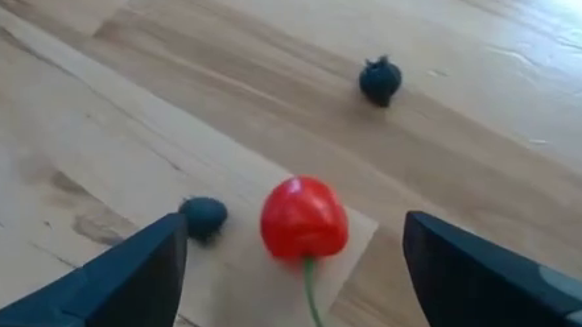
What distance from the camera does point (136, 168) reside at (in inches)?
5.86

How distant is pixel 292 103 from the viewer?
0.524ft

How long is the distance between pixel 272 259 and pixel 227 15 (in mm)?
107

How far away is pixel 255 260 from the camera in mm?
133

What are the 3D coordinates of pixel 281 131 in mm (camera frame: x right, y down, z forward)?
(-4, -12, 154)

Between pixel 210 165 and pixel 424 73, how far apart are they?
0.087m

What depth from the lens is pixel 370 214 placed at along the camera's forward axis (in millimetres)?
140

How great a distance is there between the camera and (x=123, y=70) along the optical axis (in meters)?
0.169

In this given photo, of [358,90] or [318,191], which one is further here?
[358,90]

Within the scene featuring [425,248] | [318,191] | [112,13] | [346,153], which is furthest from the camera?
[112,13]

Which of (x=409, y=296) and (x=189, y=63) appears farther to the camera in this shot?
(x=189, y=63)

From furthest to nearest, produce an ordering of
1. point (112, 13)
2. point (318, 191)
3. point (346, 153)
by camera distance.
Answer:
point (112, 13) > point (346, 153) > point (318, 191)

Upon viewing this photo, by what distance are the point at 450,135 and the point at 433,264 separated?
0.234ft

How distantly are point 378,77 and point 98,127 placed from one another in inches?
4.13

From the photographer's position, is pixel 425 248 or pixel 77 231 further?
pixel 77 231

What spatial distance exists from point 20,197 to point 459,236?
0.141m

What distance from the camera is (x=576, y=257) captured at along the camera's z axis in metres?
0.132

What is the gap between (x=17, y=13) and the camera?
186 mm

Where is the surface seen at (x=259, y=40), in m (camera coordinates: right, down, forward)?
(-0.013, -0.051, 0.174)

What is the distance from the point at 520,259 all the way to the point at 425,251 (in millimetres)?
20

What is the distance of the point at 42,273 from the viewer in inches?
5.20

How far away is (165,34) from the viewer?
0.177 m

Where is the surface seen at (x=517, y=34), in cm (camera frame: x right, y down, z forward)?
(8.8, -5.0, 17.1)
